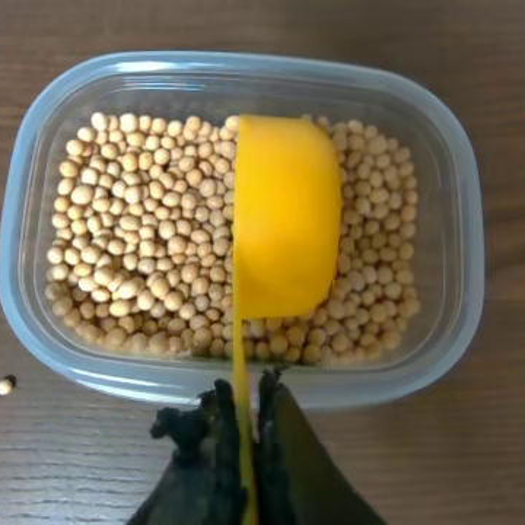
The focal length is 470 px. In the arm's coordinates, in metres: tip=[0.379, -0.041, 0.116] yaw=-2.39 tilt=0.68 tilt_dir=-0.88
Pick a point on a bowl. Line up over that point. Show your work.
Bowl: at (172, 85)
Going straight down, the gripper lands at: (222, 403)
Offset right in the image ~ -0.020 m
Offset up in the image ~ 0.113 m
Image right, in the arm's axes = (cos(yaw), sin(yaw)) = (cos(-2.39), sin(-2.39)) = (-0.731, -0.683)
Image up, in the arm's axes = (-sin(yaw), cos(yaw)) = (0.683, -0.731)
Move = offset right * image right + offset up * image up = -0.020 * (-0.731, -0.683) + 0.113 * (0.683, -0.731) = (0.092, -0.069) m
Goal = tip + move = (0.379, -0.041) + (0.092, -0.069) = (0.471, -0.110) m
Distance to move = sqrt(0.092**2 + (-0.069)**2) = 0.115 m
Already lined up (within 0.02 m)? 0.115 >= 0.02, so no
